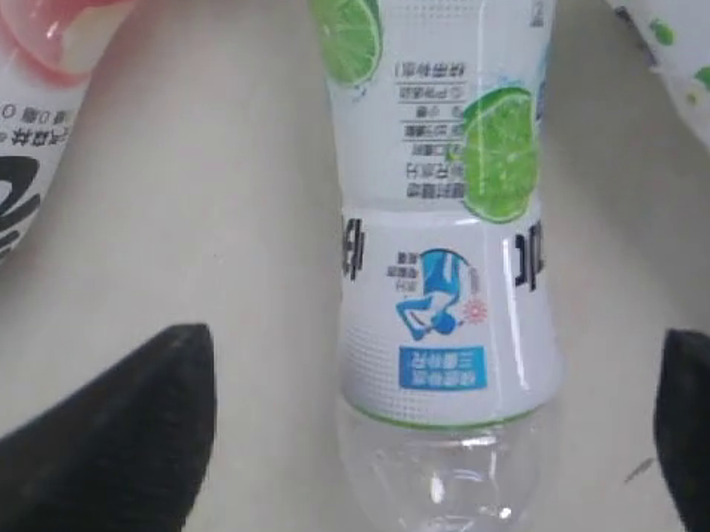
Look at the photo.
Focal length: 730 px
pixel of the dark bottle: can't see any dark bottle
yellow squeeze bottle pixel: not found
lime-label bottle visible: 1
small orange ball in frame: 0
